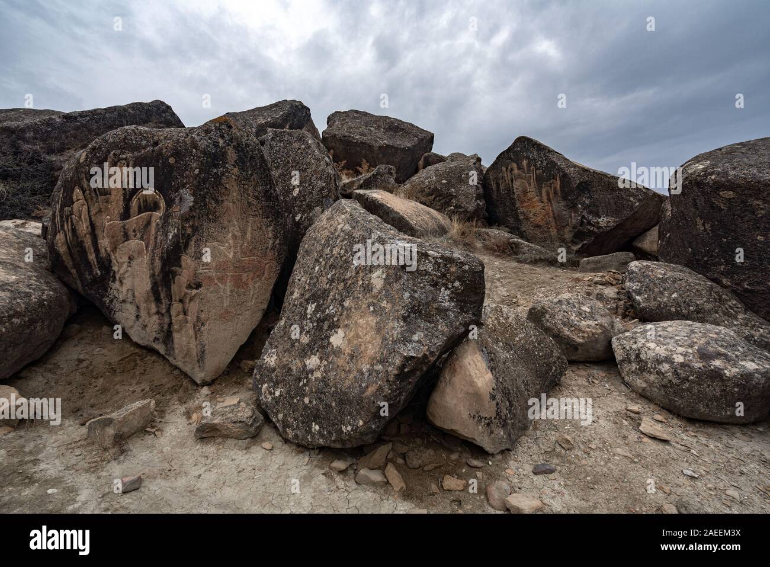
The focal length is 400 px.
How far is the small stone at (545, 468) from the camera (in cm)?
299.0
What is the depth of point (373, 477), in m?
2.88
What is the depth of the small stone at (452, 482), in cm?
284.8
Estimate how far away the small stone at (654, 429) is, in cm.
341.2
